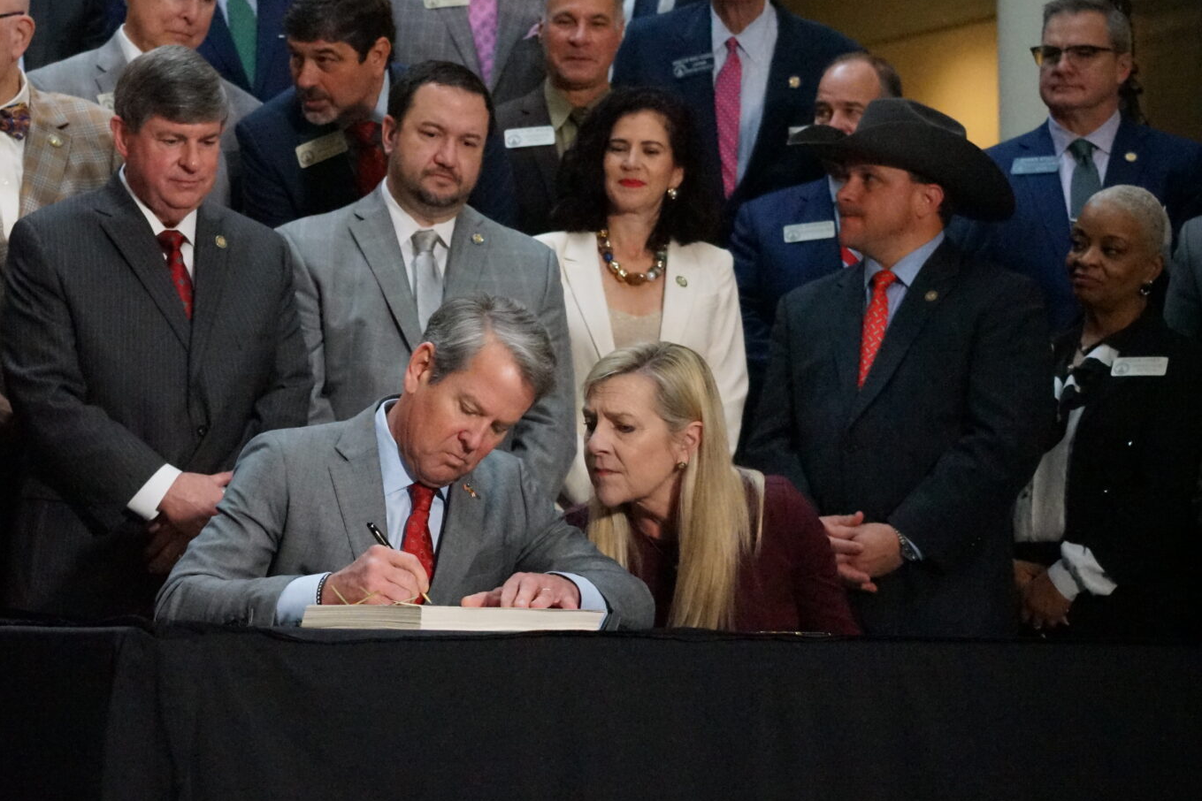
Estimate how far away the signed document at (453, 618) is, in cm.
383.0
